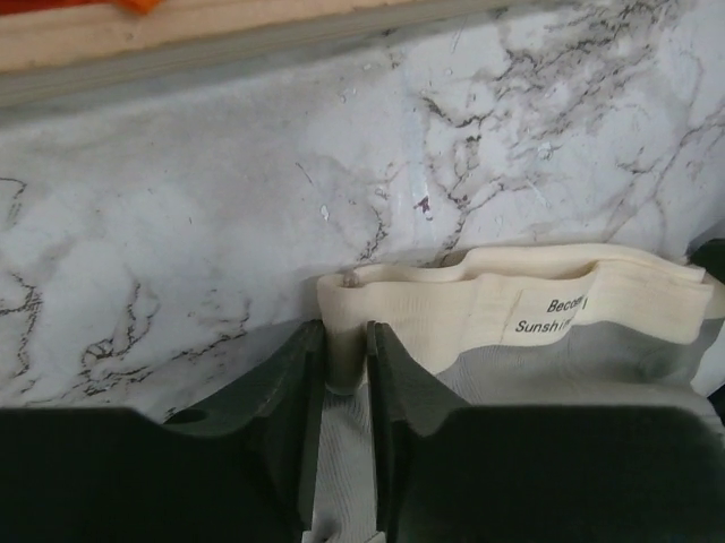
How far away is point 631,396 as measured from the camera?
8.15 inches

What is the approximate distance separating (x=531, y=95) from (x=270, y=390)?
0.150m

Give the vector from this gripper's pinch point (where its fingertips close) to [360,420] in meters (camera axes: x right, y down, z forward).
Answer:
(0.005, 0.036, 0.020)

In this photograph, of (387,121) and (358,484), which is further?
(358,484)

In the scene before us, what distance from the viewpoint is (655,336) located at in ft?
0.729

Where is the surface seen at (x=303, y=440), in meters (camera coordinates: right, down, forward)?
(-0.014, 0.036, 0.098)

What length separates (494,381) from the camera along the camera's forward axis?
0.639 ft

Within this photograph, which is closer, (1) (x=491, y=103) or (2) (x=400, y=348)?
(2) (x=400, y=348)

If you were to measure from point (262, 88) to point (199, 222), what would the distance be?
0.042 metres

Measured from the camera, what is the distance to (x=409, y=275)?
15.7cm

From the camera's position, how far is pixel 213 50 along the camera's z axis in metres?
0.089

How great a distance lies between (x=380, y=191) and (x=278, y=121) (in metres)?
0.041

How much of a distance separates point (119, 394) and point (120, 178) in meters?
0.062

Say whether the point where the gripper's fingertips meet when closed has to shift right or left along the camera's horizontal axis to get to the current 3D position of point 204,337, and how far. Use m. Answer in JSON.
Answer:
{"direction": "left", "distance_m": 0.043}

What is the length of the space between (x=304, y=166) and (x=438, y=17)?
0.062 m

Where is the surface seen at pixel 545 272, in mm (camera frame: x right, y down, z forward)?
(76, -2, 188)

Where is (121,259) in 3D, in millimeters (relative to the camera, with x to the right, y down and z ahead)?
(-66, -5, 120)

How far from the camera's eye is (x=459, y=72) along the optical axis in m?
0.153

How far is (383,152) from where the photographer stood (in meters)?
0.148

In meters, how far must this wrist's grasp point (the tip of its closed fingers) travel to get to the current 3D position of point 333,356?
0.010

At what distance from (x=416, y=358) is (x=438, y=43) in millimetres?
110

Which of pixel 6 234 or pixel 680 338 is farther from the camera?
pixel 680 338

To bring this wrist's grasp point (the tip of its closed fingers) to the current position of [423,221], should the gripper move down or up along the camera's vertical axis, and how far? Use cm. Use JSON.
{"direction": "up", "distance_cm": 3.9}

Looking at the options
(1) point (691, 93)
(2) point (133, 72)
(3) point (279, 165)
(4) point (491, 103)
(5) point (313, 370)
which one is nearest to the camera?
(2) point (133, 72)

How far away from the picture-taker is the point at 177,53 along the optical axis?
0.083 metres

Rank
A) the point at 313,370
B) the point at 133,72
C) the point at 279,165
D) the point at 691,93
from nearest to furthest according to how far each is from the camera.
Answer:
the point at 133,72
the point at 313,370
the point at 279,165
the point at 691,93

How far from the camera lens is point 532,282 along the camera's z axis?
0.179 m
